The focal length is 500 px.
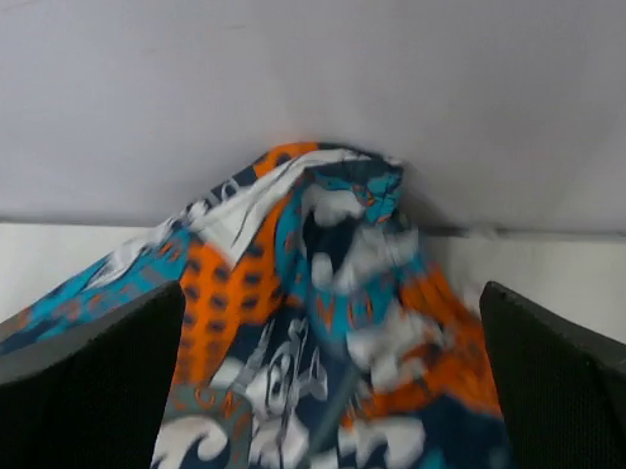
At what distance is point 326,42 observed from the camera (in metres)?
0.186

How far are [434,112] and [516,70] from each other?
42mm

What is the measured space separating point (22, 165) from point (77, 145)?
3.66 inches

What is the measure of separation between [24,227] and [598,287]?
0.632 meters

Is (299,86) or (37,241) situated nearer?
(299,86)

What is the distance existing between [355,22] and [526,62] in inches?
2.48

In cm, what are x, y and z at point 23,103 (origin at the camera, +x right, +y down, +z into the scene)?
(-15.6, -7.1, 27.9)

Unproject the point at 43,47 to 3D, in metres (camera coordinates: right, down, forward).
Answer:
(-0.116, -0.080, 0.222)

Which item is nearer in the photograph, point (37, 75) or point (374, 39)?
point (374, 39)

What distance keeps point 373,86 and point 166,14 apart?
3.27 inches

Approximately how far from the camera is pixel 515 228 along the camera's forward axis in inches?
13.06

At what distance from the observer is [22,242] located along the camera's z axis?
2.077 ft

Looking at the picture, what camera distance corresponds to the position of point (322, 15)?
0.565 feet

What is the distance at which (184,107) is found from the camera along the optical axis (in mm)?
252

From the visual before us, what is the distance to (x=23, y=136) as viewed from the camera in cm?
32.6

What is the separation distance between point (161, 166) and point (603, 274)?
0.294m

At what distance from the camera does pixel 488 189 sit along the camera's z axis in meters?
0.282

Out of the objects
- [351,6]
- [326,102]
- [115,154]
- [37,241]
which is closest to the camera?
[351,6]

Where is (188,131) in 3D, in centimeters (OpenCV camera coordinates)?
(-6.8, -5.6, 27.7)

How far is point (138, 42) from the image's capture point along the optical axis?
0.677ft

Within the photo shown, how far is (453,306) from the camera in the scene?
1.129 ft

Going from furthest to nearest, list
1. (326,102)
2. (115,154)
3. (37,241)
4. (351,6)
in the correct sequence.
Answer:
(37,241) → (115,154) → (326,102) → (351,6)
